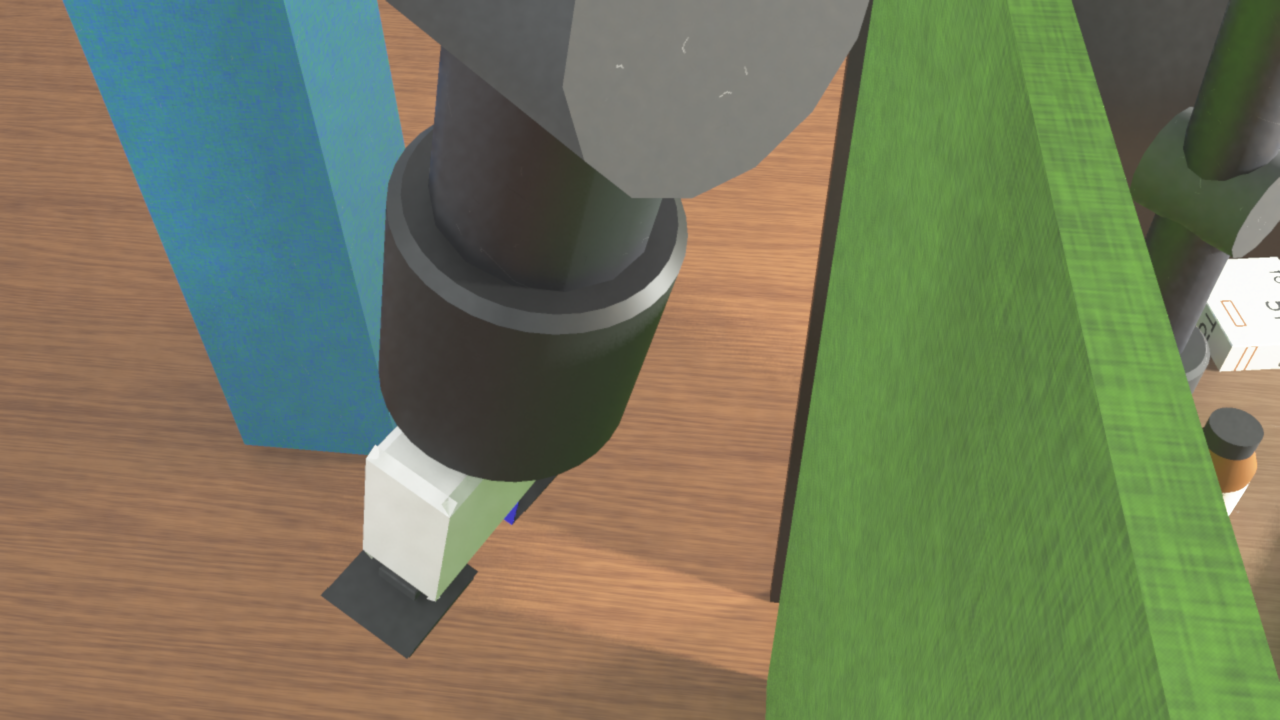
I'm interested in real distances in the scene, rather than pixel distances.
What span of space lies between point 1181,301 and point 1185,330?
3.1 cm

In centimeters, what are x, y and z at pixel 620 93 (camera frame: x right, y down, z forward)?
(-0.3, -4.0, 17.0)

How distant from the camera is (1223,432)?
0.65 metres

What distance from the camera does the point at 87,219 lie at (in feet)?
6.97

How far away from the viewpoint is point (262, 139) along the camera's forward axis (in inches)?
51.33

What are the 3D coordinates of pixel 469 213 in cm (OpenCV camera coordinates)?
(-3.4, -3.0, 22.7)

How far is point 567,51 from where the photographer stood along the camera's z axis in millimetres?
159

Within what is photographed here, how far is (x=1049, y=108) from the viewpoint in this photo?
1.023 feet

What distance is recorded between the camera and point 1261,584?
0.69 metres

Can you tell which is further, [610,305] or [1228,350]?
[1228,350]

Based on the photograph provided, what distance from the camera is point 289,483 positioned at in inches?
66.53

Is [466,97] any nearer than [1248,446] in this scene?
Yes

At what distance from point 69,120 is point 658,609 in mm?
1693

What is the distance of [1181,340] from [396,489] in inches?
24.86

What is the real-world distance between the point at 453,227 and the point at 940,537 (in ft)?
0.76

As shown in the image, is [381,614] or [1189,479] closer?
[1189,479]

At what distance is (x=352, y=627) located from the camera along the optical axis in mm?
1520
